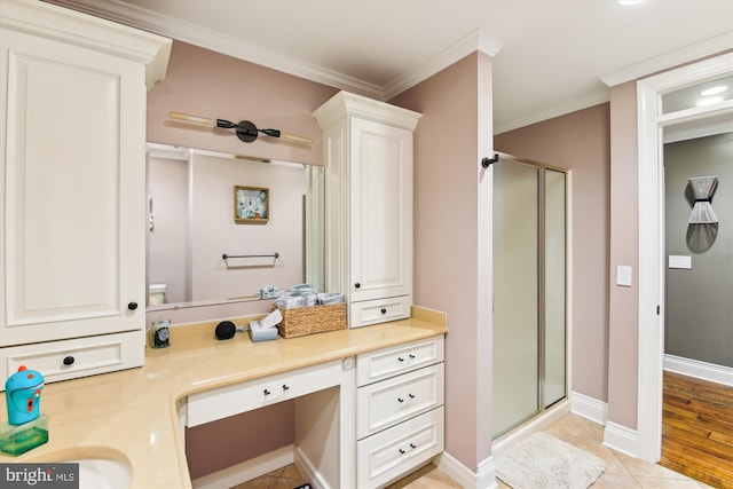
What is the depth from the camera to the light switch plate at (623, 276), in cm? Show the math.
Edges: (624, 265), (624, 286)
Physical span parallel to the image plane ≈ 14.3 cm
Apparent span = 286 - 265 = 21 px
Focal length ≈ 330 px
Distance from the camera = focal length · physical span / apparent span = 330 · 14.3 / 21 = 224.7 cm
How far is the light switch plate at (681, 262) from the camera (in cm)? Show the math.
Edges: (667, 262), (691, 262)
Physical span parallel to the image plane ≈ 24.5 cm
Apparent span = 691 - 667 = 24 px
Distance from the camera = focal length · physical span / apparent span = 330 · 24.5 / 24 = 336.9 cm
